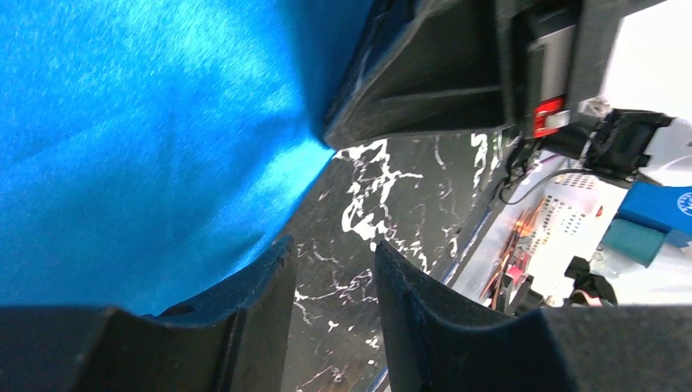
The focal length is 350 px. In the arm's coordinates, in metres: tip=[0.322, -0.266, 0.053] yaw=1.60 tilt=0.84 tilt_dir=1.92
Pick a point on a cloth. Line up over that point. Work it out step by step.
Cloth: at (166, 94)
Where the gripper would land: (277, 204)
Offset right in the image ≈ -0.036 m
Offset up in the image ≈ 0.063 m
Image right, in the arm's axes = (cos(yaw), sin(yaw)) = (cos(1.60), sin(1.60)) = (-0.029, 1.000)
Image up, in the arm's axes = (-sin(yaw), cos(yaw)) = (-1.000, -0.029)
Move = offset right · image right + offset up · image up = -0.036 · (-0.029, 1.000) + 0.063 · (-1.000, -0.029) = (-0.062, -0.038) m
New position = tip + move = (0.322, -0.266) + (-0.062, -0.038) = (0.260, -0.304) m
Length of the move = √((-0.062)² + (-0.038)²) = 0.073 m
Already lined up (within 0.02 m)? 0.073 ≥ 0.02, so no
